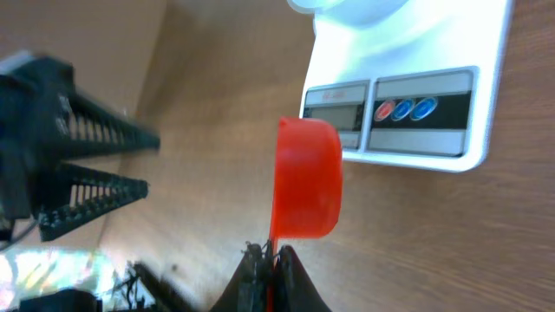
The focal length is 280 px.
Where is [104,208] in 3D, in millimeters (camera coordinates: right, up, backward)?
(-138, -43, -226)

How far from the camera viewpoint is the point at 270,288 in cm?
7.4

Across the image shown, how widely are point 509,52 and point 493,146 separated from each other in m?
0.062

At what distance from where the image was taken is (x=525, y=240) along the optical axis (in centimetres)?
15.0

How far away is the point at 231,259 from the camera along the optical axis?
0.333 m

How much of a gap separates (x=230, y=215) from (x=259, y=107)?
0.145m

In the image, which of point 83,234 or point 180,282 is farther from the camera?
point 83,234

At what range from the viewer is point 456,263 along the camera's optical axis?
170 mm

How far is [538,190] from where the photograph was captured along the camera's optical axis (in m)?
0.151

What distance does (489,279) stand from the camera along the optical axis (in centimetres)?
15.7

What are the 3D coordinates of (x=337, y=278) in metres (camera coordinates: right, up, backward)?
(0.051, -0.099, -0.226)

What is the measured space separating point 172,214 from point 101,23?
2.117ft

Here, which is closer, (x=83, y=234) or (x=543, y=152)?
(x=543, y=152)

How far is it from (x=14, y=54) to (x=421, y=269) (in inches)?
37.21

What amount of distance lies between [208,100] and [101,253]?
1.914ft

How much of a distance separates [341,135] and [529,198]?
12.6 centimetres

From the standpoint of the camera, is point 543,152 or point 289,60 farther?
point 289,60

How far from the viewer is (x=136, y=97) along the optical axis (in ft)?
2.807

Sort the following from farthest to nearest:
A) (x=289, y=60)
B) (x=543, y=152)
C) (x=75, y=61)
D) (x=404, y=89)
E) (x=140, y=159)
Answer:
(x=75, y=61)
(x=140, y=159)
(x=289, y=60)
(x=404, y=89)
(x=543, y=152)

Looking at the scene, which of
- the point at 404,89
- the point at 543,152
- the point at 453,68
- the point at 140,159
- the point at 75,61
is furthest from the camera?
the point at 75,61

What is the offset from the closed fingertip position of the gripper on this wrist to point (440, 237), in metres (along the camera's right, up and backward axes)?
(0.107, -0.018, -0.084)

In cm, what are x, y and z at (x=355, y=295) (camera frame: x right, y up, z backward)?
(6.1, -10.6, -21.2)

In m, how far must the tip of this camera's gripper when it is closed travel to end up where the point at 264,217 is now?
0.217

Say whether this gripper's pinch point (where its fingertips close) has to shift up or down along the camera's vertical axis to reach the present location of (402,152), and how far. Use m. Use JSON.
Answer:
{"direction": "up", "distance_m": 0.037}

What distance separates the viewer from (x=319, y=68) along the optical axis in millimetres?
268

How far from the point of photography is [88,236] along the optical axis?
2.655 ft

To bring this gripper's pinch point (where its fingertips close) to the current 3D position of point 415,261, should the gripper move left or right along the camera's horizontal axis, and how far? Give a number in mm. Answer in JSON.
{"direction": "right", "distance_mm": 94}
